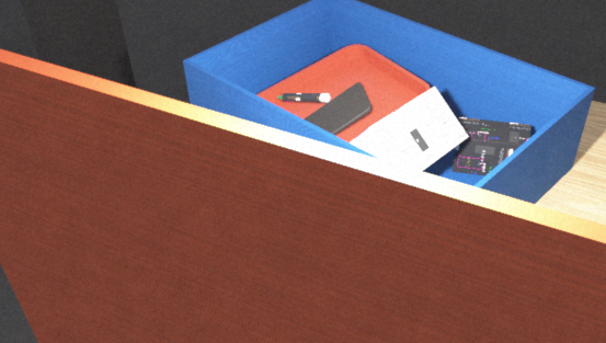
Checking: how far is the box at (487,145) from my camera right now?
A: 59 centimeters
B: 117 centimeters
B
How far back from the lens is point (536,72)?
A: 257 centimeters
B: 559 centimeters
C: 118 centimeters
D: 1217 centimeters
C
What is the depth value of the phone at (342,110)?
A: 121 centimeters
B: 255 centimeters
A
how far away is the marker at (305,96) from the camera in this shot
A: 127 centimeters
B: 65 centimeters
A
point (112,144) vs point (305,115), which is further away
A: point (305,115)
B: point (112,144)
A
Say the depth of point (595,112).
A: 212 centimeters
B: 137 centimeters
B
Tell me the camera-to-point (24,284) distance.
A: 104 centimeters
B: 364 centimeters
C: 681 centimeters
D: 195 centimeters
A
